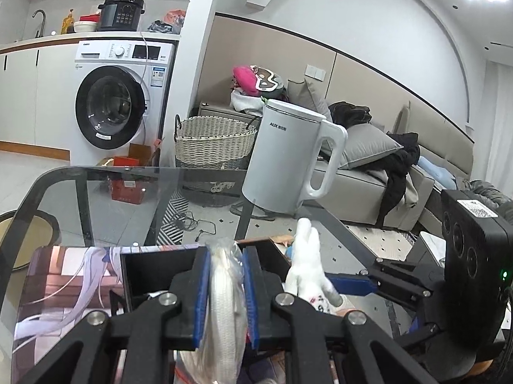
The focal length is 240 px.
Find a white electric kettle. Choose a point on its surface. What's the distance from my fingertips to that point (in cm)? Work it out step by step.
Where the fingertips would meet: at (227, 254), depth ~ 13.1 cm
White electric kettle: at (287, 156), depth ~ 46.2 cm
Forward = object depth - fingertip depth = 46.2 - 13.1 = 33.1 cm
Right of the fingertips ~ 12.0 cm
Down from the fingertips ~ -10.7 cm
Distance = sqrt(forward**2 + right**2 + down**2) = sqrt(33.1**2 + 12.0**2 + (-10.7)**2) = 36.8 cm
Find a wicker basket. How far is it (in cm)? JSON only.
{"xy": [214, 140], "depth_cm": 108.9}
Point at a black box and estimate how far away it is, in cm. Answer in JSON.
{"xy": [159, 272], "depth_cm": 23.8}
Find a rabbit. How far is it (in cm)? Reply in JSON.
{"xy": [306, 264], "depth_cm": 17.8}
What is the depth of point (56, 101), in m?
1.20
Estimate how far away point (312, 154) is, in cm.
46.6
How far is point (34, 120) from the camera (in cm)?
124.0
